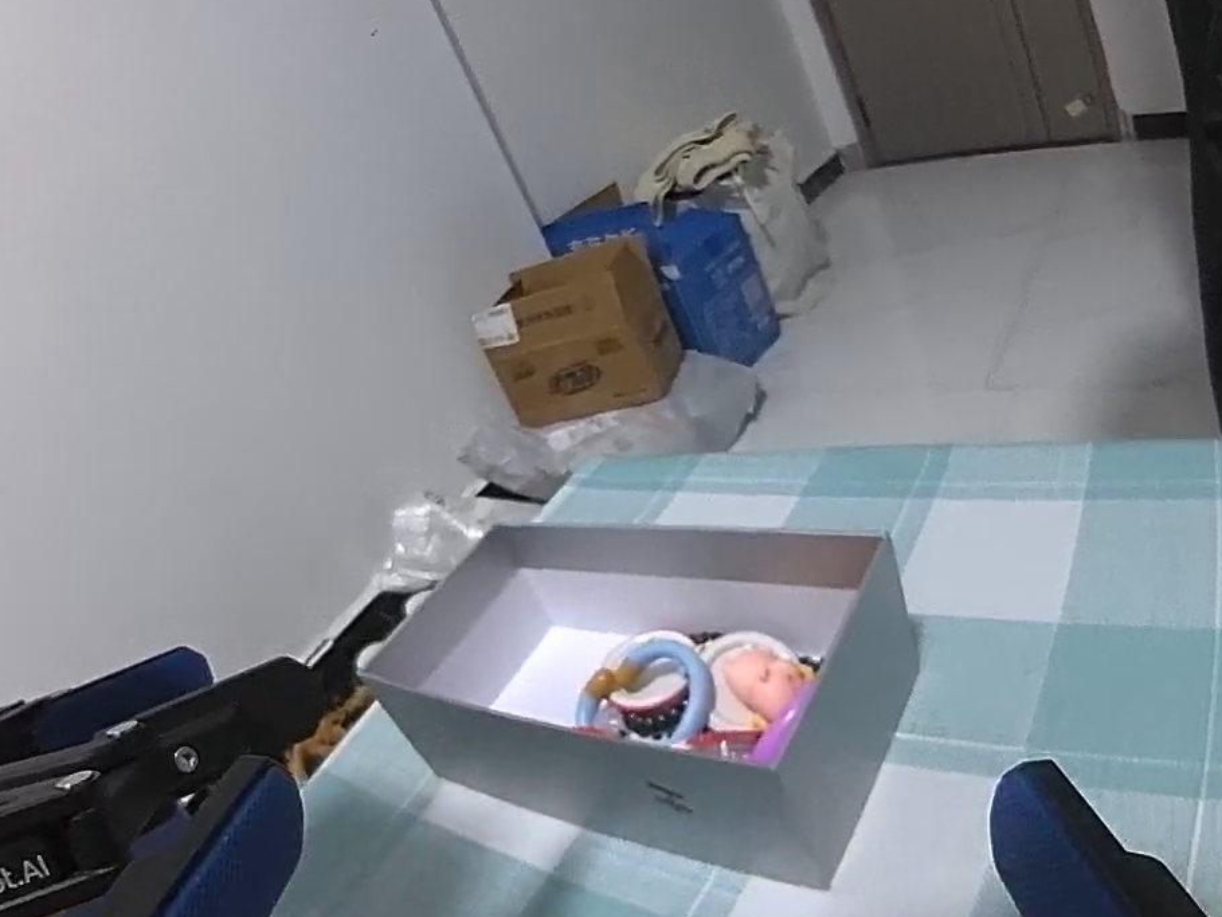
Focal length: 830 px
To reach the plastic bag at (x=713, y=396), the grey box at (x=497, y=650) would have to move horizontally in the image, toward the right.
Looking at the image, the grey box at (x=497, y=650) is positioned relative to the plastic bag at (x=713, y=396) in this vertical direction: down.
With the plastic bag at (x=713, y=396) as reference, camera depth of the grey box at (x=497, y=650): closer.
